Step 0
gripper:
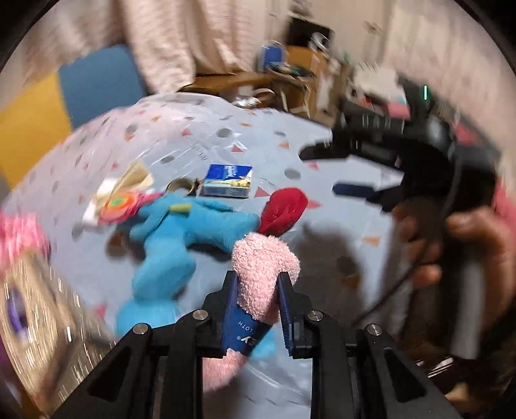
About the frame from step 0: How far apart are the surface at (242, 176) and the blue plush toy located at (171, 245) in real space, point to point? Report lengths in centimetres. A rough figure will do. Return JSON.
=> {"estimate_cm": 16}
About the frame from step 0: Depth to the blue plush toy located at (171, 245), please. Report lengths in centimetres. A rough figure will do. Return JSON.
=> {"estimate_cm": 18}
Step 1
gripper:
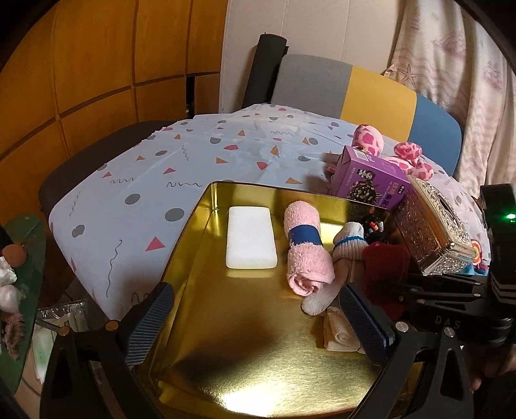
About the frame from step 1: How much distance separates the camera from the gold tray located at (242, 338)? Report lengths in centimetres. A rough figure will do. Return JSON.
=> {"estimate_cm": 17}
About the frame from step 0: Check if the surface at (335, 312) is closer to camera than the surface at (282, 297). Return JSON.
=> {"estimate": false}
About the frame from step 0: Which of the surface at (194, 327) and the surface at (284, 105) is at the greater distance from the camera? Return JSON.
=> {"estimate": "surface at (284, 105)"}
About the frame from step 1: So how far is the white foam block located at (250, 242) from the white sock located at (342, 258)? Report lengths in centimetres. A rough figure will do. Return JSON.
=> {"estimate_cm": 11}
